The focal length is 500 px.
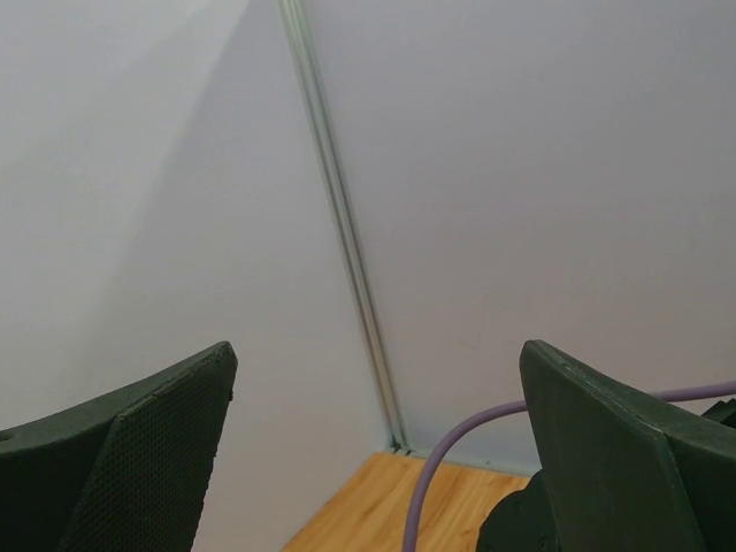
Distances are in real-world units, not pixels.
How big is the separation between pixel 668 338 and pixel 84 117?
2.670 ft

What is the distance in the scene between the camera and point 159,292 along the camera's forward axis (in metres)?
0.650

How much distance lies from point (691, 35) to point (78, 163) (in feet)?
2.417

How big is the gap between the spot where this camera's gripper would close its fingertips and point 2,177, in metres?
0.552

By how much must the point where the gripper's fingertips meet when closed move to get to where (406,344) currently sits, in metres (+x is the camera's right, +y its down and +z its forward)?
(0.071, 0.111, 0.801)

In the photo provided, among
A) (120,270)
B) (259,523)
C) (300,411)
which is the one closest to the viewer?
(120,270)

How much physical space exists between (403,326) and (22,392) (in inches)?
23.64

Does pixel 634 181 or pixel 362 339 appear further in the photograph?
pixel 362 339

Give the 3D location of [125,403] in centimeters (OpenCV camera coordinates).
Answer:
(-4.5, 2.4, 9.3)

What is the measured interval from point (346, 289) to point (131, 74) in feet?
1.622

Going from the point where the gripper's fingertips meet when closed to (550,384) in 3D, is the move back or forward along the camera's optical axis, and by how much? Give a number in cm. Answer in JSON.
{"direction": "back", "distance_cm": 2.7}

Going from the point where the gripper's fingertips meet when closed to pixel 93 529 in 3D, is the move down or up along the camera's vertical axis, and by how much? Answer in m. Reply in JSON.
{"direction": "down", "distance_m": 0.019}

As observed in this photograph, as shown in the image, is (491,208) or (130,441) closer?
(130,441)

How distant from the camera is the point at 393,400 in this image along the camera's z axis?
1006mm

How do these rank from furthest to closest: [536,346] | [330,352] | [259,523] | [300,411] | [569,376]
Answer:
1. [330,352]
2. [300,411]
3. [259,523]
4. [536,346]
5. [569,376]

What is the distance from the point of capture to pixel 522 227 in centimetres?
75.7

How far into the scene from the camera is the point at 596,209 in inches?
27.21

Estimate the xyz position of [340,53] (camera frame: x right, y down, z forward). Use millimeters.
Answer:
(-46, -377, 844)

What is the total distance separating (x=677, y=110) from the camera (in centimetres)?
60.3

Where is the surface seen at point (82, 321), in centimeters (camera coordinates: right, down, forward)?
(-32.9, 5.2, 57.4)

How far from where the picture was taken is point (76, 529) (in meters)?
0.071

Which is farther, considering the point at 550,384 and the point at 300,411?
the point at 300,411

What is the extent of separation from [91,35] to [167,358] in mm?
408

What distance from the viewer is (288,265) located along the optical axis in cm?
83.2

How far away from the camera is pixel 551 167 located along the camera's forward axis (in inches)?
27.87

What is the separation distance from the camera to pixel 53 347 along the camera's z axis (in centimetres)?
55.0

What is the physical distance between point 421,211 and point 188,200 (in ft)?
1.226
